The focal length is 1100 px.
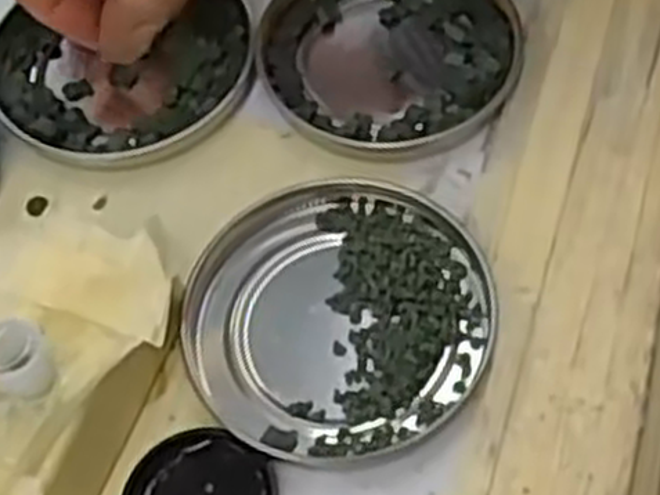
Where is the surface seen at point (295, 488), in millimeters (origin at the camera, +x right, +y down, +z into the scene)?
(-8, 58, 274)

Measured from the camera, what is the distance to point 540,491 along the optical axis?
0.877 feet

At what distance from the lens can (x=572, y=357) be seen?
0.285m

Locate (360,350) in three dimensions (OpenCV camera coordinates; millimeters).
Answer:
(8, 27, 291)

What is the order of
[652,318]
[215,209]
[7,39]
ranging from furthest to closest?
[7,39], [215,209], [652,318]

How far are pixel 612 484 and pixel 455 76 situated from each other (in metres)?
0.128

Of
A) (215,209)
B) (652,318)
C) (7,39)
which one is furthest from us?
(7,39)

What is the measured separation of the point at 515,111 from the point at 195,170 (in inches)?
3.78

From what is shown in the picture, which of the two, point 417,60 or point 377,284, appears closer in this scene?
point 377,284

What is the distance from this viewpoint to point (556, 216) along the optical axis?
0.303 m

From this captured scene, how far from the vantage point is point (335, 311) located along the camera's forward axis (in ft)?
0.975

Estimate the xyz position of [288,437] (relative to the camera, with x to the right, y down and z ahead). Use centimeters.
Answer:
(-1.0, 4.7, 27.8)

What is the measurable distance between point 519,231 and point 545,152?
0.091ft

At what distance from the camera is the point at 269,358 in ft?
0.955

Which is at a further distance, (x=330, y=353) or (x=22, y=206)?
(x=22, y=206)

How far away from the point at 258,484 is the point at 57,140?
0.403 ft

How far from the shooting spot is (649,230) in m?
0.300

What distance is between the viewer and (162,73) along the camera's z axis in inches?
13.66

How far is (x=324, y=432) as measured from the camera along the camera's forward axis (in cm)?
28.0

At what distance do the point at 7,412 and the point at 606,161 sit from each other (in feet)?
0.566

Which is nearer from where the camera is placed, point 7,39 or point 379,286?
point 379,286

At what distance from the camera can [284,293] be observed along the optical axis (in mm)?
301

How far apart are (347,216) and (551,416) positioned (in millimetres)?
79
